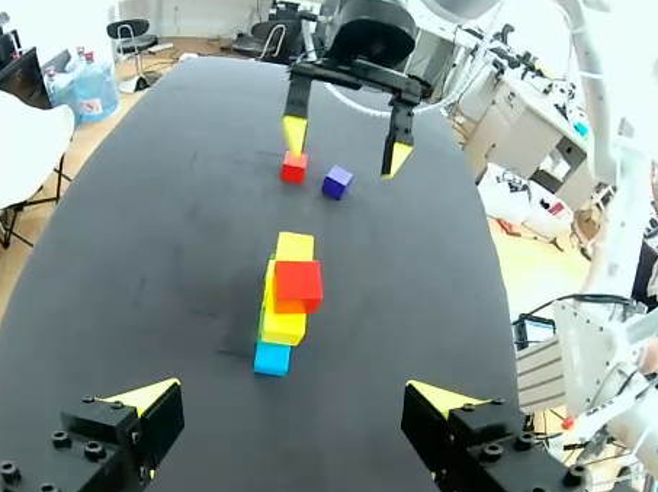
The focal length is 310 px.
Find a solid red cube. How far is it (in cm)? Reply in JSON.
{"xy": [298, 280], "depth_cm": 21.4}
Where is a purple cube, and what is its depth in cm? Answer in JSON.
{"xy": [337, 180], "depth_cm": 39.3}
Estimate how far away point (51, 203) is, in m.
1.204
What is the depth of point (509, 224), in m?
1.682
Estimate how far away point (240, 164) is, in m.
0.423
